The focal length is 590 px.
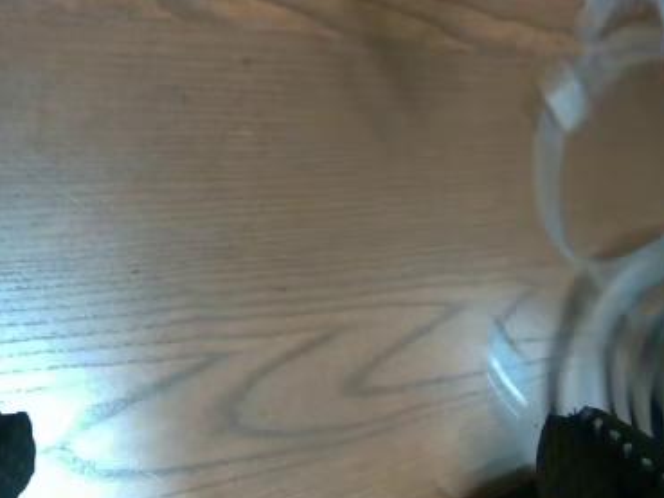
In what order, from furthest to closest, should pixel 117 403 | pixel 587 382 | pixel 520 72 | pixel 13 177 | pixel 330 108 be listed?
1. pixel 587 382
2. pixel 520 72
3. pixel 330 108
4. pixel 117 403
5. pixel 13 177

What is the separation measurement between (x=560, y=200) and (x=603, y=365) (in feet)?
0.703

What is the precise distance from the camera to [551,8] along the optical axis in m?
0.410

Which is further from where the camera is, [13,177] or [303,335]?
[303,335]

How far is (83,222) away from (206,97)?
0.085m

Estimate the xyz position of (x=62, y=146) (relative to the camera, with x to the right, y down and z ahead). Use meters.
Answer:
(-0.123, -0.047, 0.255)

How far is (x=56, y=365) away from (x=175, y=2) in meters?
0.186

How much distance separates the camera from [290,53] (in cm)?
30.7

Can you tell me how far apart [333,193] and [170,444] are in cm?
17.6

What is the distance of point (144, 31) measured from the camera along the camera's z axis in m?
0.262

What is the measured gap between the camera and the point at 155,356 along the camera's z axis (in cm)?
31.3

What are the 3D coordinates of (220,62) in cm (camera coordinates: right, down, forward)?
(-5.6, -9.4, 28.7)

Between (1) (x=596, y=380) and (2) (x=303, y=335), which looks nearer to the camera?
(2) (x=303, y=335)

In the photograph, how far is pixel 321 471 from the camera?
0.413 meters

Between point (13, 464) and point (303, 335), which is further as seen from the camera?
point (303, 335)

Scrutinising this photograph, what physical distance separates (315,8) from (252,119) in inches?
2.70

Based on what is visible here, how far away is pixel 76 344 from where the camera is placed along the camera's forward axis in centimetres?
28.6

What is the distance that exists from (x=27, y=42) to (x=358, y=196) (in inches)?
7.84

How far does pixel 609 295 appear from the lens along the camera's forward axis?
0.565 m

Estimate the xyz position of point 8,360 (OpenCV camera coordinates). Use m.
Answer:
(-0.155, 0.053, 0.268)

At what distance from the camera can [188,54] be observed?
27.6cm

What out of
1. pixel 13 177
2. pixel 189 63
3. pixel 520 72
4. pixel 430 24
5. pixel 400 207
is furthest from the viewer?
pixel 520 72

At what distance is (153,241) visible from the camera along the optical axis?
29.3 cm
